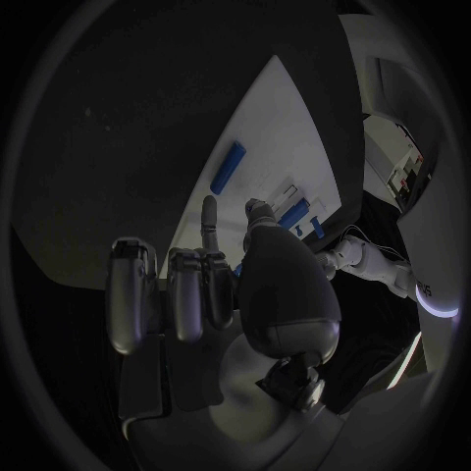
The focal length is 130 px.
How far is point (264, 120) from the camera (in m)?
0.109
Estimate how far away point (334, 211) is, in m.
0.324
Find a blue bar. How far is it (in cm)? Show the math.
Location: (237, 151)
Edges: (214, 193), (241, 144)
Apparent size = sqrt((241 - 214)^2 + (193 - 144)^2) = 56 px
Real size: about 5.0 cm
Distance from the camera = focal length * real size / apparent size = 130 * 5.0 / 56 = 11.6 cm
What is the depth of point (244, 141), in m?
0.122
